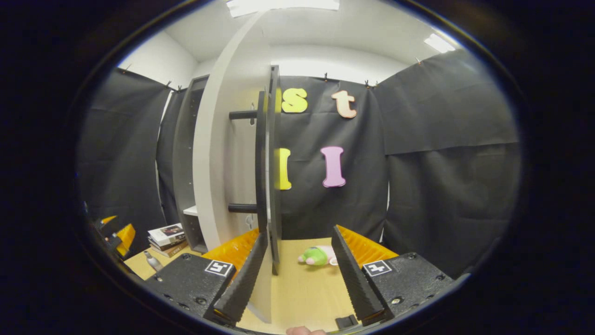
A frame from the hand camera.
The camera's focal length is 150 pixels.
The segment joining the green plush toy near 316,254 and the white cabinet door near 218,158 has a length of 572 millimetres.
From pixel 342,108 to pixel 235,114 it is 1025 millimetres.
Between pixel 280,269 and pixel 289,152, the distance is 746 millimetres.
